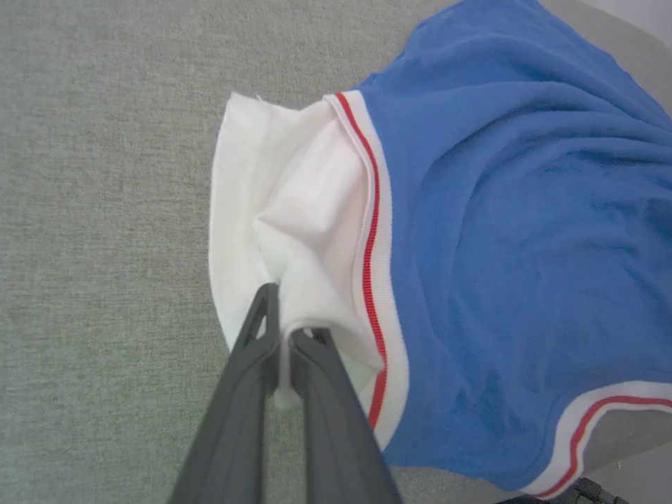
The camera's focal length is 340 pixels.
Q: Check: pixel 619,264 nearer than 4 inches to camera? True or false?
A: False.
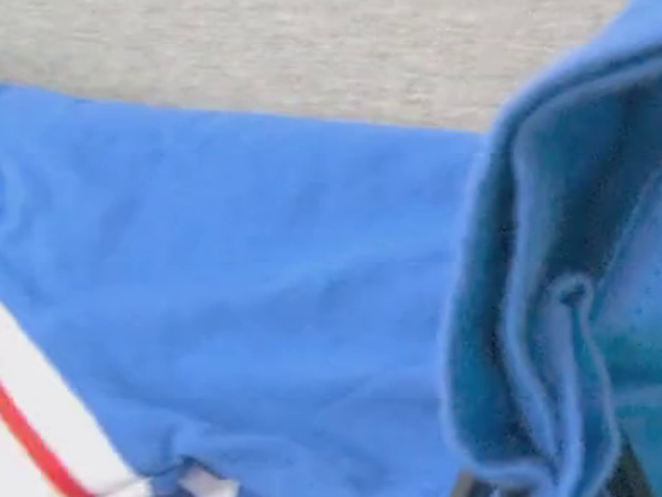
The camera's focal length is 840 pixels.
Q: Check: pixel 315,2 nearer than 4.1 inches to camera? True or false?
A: False.
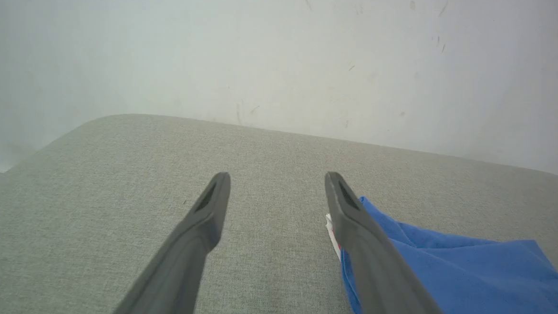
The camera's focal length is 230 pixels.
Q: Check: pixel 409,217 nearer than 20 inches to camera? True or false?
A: True.
